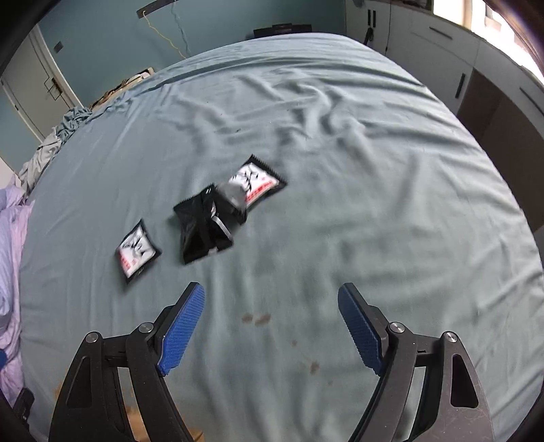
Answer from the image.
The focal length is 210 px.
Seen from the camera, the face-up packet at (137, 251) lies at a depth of 7.9 in.
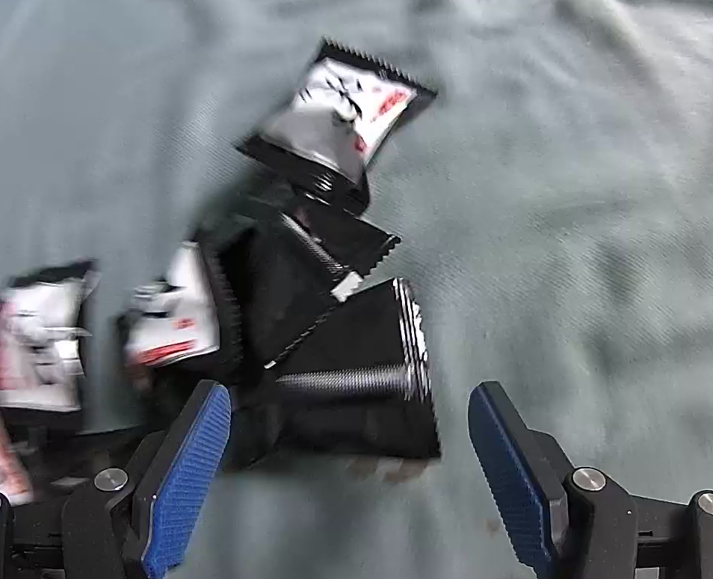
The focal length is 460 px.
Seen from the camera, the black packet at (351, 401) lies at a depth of 5.0 in.
